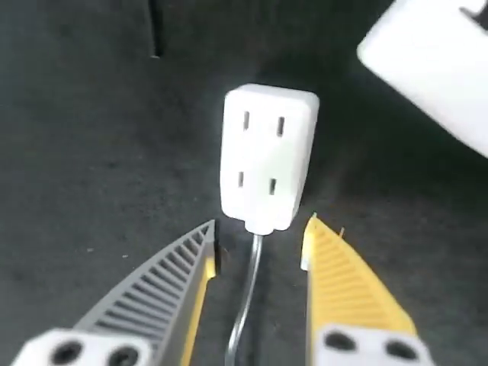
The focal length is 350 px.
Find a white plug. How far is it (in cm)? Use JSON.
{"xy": [270, 121], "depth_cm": 11.8}
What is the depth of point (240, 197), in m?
0.133
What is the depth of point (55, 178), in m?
0.208
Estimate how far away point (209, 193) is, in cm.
16.8
